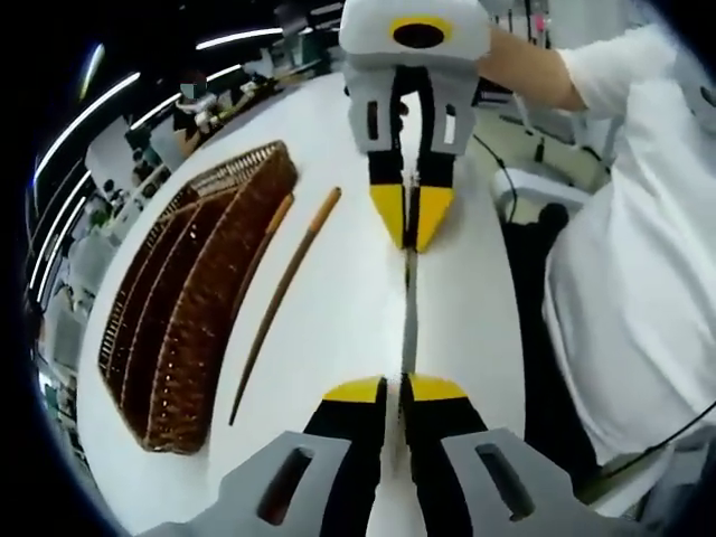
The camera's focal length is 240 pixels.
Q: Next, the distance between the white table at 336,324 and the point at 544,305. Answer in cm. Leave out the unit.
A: 24
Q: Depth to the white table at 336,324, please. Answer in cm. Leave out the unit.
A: 15
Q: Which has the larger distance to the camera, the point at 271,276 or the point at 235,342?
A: point at 271,276
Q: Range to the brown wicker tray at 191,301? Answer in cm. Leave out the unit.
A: 13
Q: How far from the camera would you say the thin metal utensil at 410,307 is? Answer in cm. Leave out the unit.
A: 15
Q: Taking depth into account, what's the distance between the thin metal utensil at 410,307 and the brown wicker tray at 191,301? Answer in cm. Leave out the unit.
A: 16
